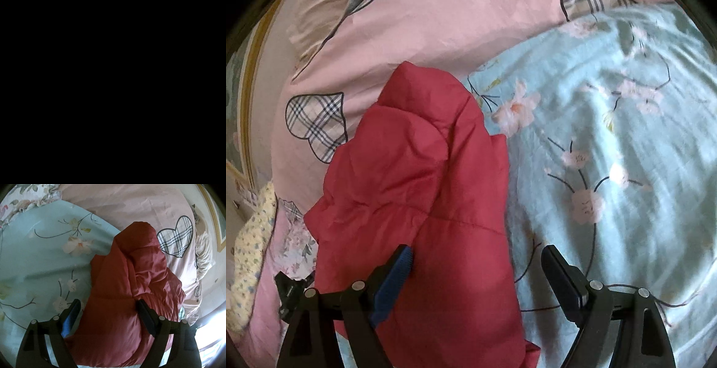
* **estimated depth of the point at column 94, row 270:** 179 mm
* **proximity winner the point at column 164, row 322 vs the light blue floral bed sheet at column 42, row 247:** the point at column 164, row 322
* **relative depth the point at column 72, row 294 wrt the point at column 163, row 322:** 83 mm
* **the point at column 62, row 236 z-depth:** 157 mm
